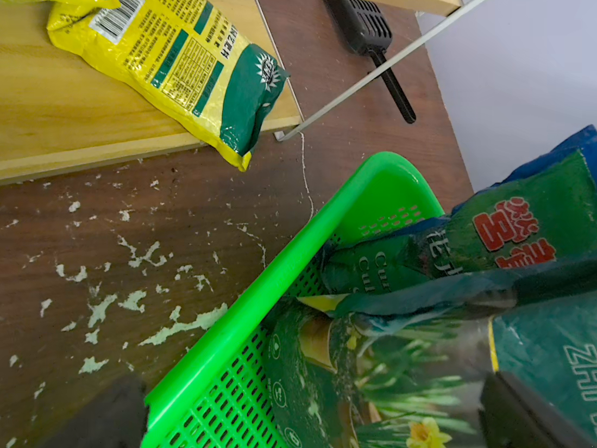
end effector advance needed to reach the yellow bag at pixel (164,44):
20.5 cm
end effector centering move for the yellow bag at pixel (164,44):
Left by 10.0 cm, then up by 5.4 cm
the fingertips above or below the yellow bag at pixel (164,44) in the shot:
Below
